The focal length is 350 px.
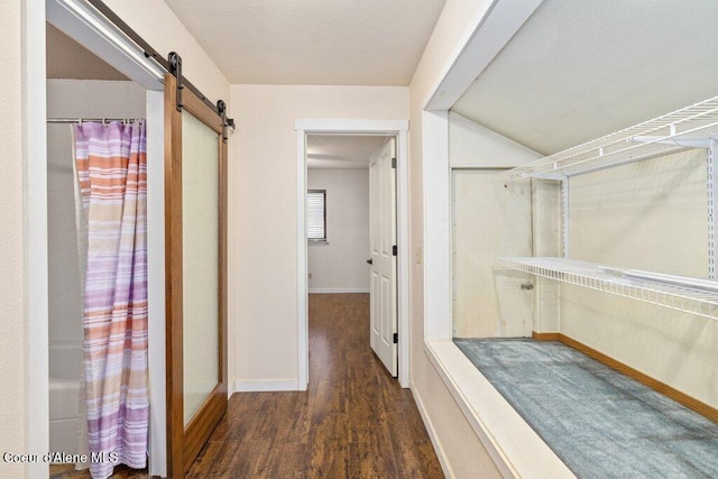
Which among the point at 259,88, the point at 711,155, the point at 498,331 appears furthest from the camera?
the point at 259,88

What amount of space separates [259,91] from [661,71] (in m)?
2.43

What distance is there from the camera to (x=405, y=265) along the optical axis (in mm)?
2729

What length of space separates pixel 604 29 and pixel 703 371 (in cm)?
121

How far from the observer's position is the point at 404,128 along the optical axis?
107 inches

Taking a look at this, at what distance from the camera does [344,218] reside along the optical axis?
6.89 m

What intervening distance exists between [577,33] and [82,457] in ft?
9.69

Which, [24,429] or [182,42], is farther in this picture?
[182,42]

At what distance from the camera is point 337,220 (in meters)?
6.89

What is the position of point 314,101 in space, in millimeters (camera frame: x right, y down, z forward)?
(-347, -1080, 2709)

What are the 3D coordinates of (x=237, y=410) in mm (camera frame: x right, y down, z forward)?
(-856, 1200, 2436)

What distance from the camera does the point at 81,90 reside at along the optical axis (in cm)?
204

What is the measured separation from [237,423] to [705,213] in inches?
103

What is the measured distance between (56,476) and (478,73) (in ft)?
9.58

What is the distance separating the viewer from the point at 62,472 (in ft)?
5.96

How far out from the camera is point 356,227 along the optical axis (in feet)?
22.6

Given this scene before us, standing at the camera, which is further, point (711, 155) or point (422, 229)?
point (422, 229)

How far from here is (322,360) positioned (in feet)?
10.9

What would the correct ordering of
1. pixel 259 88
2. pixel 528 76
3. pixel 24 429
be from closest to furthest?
1. pixel 24 429
2. pixel 528 76
3. pixel 259 88

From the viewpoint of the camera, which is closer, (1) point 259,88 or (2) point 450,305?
(2) point 450,305

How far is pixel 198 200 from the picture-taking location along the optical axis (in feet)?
6.66

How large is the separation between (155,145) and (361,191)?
17.4ft

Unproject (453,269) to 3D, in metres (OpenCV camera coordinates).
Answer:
(0.61, 0.19, 2.22)
